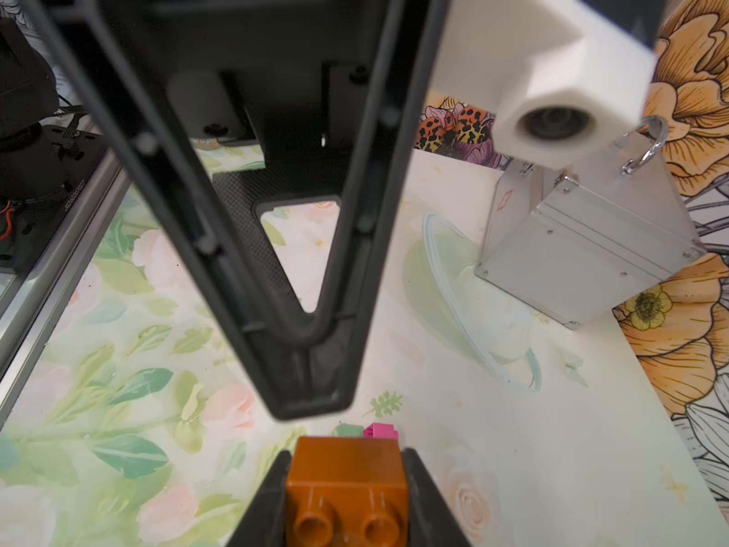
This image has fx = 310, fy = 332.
Tell me the distance from the viewpoint to point column 502, row 339. In cm, please. Leave out the unit. 41.7
whether point column 3, row 315 is farther from the viewer than the orange brick near column 347, row 487 Yes.
In this image, is point column 548, row 385 over 82 centimeters away from the camera? No.
Compute the depth of point column 701, row 230 in camera coordinates. In cm, please. Leave out the unit. 44.4
Report the point-to-point distance between the orange brick near column 347, row 487 and point column 548, row 385. In cm, please. Leave out the unit. 41.3
Measure how much further back point column 418, row 320 is relative to point column 20, row 100. In cm, please. Leave out the unit. 14.6
